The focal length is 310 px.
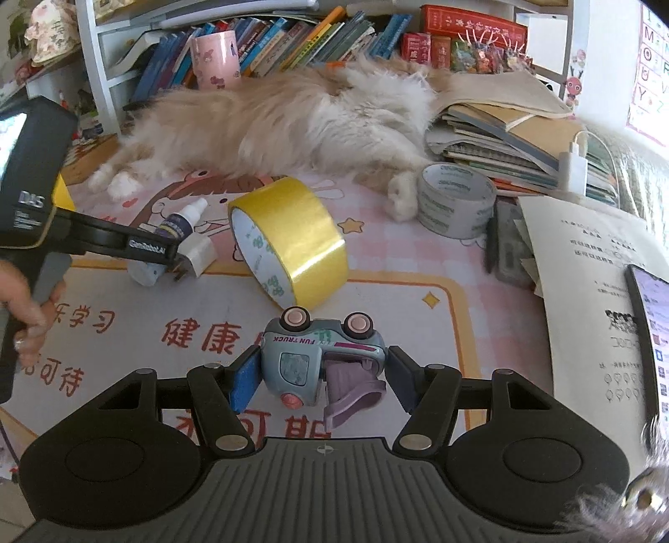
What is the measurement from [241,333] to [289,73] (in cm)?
37.4

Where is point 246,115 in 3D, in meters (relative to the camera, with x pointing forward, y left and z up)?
(0.340, 0.093, 0.200)

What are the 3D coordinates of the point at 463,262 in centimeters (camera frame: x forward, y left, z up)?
(25.9, -12.5, 1.4)

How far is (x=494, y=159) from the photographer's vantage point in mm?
316

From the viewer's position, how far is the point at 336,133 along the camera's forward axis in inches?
13.25

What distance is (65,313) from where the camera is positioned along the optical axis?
23.1 cm

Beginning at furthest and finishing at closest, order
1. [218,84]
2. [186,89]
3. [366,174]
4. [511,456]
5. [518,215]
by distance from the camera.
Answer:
[218,84] > [186,89] > [366,174] > [518,215] > [511,456]

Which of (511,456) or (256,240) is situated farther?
(256,240)

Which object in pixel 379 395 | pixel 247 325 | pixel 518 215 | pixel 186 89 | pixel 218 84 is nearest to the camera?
pixel 379 395

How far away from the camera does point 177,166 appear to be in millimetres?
401

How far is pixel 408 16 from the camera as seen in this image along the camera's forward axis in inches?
15.42

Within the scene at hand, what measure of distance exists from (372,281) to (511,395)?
0.582 feet

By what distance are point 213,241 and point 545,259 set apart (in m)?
0.295

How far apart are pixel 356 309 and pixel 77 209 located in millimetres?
459

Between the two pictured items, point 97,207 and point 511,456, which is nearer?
point 511,456

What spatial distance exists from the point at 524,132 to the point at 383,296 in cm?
27.1

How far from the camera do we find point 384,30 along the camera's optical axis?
431 millimetres

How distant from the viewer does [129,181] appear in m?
0.376

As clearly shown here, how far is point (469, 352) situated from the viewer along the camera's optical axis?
0.197 m

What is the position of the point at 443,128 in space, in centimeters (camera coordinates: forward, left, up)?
(32.9, -14.6, 18.3)

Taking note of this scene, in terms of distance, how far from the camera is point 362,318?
0.126m

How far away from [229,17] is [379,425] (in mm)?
679
